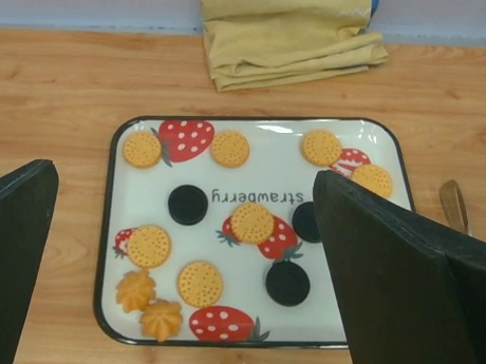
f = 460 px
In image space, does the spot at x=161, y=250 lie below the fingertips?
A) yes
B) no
A) yes
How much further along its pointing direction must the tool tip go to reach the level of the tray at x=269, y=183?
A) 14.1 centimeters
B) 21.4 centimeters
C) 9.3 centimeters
B) 21.4 centimeters
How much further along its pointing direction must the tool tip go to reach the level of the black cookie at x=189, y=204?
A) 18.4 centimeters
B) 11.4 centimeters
A) 18.4 centimeters
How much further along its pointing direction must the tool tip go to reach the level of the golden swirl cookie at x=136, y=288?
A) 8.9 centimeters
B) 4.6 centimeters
A) 8.9 centimeters
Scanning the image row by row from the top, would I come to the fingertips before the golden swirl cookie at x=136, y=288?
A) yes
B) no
A) yes
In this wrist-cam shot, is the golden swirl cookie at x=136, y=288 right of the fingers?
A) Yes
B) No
B) No
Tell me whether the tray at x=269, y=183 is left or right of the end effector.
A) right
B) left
A) right
